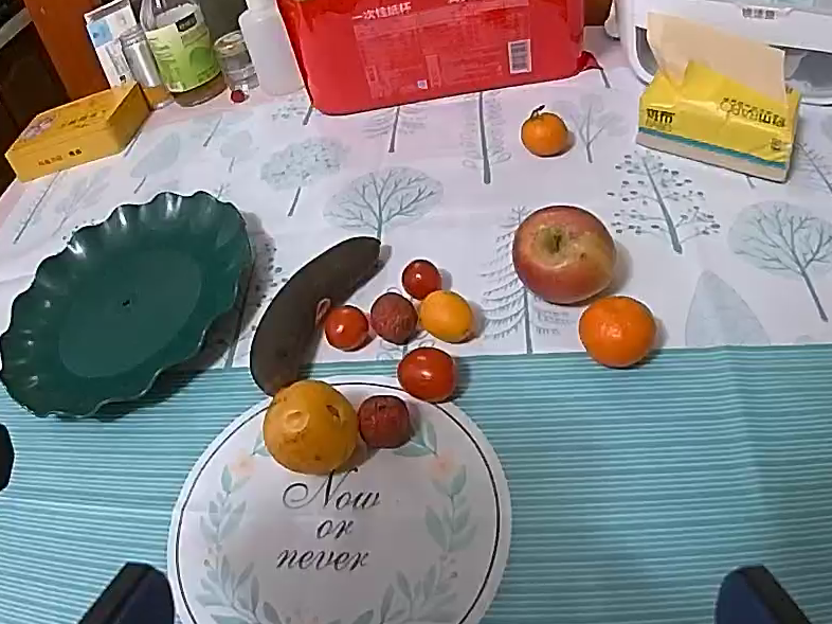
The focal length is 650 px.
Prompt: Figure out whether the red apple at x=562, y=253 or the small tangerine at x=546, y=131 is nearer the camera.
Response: The red apple, it seems.

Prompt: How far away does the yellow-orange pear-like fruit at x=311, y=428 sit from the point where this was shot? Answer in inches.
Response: Maybe 13.5 inches.

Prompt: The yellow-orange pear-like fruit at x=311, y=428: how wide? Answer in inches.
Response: It measures about 2.1 inches.

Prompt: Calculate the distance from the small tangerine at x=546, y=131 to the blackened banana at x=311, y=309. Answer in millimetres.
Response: It's about 253 millimetres.

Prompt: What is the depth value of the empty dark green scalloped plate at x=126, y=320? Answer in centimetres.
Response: About 47.8 centimetres.

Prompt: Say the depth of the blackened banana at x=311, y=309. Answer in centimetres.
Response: That's 42.9 centimetres.

